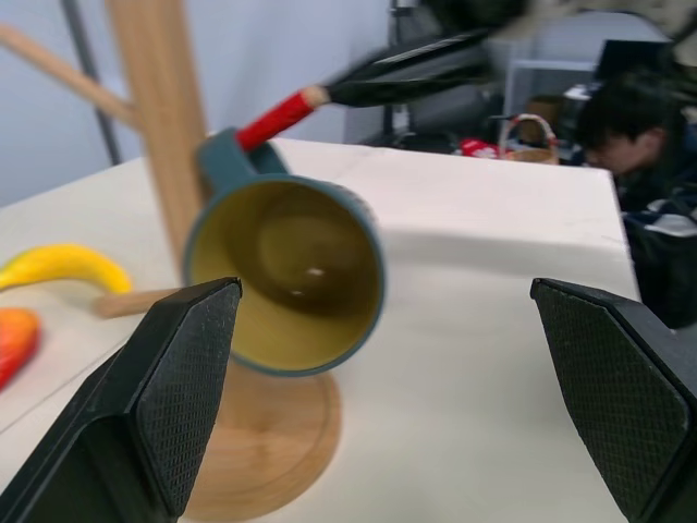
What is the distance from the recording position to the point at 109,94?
7.38 inches

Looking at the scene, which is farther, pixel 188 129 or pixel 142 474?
pixel 188 129

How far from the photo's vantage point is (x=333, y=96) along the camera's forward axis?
0.183 m

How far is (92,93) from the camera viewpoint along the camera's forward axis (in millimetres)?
186

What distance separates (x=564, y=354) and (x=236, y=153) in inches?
6.06

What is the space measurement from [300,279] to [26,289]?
0.335 metres

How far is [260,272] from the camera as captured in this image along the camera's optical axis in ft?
0.723

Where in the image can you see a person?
(632, 153)

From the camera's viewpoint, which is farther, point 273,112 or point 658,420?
point 273,112

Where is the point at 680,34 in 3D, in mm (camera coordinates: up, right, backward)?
(132, 191, -244)

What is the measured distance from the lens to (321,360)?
0.618 ft

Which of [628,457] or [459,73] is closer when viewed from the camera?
[628,457]

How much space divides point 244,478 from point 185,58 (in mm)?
212

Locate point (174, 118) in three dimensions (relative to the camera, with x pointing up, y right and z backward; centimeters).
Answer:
(6.2, -7.4, -18.3)

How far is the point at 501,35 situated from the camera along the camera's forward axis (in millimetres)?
205

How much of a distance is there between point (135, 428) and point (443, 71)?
0.599ft

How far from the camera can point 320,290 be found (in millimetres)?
229

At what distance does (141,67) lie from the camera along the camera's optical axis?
0.173 metres
